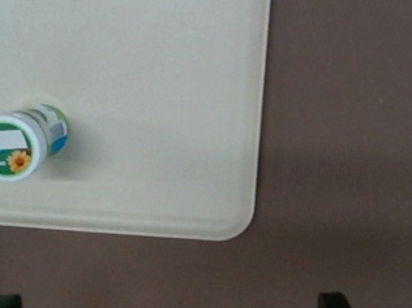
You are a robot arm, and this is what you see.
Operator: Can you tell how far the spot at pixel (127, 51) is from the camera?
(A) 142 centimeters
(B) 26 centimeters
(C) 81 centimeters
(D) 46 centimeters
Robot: (D)
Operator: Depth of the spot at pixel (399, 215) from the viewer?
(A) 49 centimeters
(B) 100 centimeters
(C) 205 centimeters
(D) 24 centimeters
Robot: (A)
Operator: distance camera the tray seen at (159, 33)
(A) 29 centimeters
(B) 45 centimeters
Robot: (B)
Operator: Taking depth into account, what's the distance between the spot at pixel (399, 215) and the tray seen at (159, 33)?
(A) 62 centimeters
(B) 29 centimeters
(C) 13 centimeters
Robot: (B)
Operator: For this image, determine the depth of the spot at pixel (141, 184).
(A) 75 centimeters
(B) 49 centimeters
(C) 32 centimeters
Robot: (B)
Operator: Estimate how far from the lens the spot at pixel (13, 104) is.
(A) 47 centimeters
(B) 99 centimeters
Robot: (A)
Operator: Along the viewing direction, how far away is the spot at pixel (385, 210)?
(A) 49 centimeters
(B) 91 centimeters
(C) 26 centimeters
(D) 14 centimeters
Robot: (A)
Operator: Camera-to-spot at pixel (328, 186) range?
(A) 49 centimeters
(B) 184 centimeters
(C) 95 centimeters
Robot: (A)
